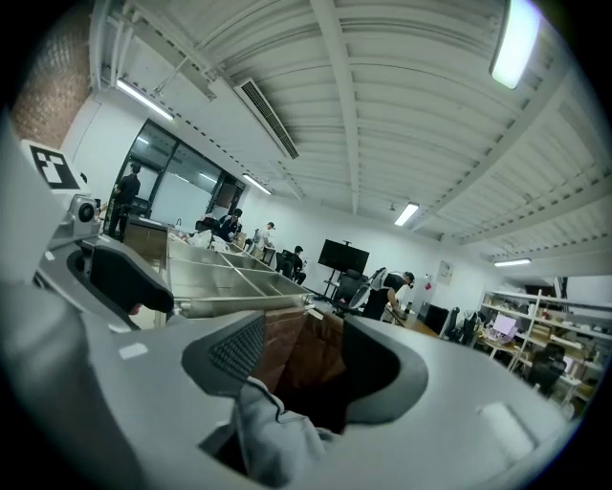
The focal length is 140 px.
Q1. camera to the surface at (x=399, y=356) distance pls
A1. Around 48 millimeters.

